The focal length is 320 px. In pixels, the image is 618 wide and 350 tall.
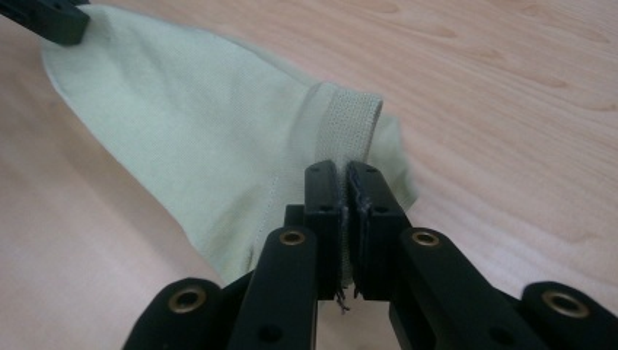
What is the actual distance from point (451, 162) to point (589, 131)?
0.319ft

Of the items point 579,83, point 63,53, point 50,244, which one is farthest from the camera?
point 579,83

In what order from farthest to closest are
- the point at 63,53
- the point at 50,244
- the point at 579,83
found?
the point at 579,83, the point at 50,244, the point at 63,53

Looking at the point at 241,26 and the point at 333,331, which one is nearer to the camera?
the point at 333,331

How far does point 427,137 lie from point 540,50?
12.0cm

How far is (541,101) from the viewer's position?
0.217 m

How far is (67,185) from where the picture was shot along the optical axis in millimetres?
200

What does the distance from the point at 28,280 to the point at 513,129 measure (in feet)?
1.016

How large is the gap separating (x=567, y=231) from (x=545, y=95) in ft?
0.316

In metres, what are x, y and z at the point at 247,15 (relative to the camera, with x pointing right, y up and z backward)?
(-0.050, 0.130, -0.257)

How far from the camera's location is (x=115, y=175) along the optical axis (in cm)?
20.2

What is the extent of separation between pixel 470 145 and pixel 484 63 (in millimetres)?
72

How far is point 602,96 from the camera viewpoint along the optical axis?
21.7 cm

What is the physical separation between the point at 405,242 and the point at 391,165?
0.432ft

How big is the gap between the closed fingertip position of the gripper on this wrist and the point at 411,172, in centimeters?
10.3

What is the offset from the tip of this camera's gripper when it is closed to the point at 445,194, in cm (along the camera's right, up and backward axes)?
(7.4, -0.6, -8.0)

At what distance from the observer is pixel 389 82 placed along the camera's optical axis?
0.743 feet

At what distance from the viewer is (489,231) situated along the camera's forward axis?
18.3 centimetres

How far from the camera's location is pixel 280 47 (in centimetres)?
24.2

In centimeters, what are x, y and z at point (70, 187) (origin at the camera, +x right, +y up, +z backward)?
(-15.1, -0.8, -19.9)

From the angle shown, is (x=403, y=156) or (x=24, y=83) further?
(x=24, y=83)

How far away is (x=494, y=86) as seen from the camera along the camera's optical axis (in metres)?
0.223

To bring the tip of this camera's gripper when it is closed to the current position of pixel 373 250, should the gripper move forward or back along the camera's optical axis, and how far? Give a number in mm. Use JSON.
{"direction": "back", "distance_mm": 35}

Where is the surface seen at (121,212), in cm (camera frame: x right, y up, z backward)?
(-11.4, -2.3, -19.2)

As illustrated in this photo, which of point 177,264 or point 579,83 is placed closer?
point 177,264

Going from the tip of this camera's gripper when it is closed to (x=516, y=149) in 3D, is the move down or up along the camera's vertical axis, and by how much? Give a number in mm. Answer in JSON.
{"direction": "up", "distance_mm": 23}

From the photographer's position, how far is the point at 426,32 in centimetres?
24.4
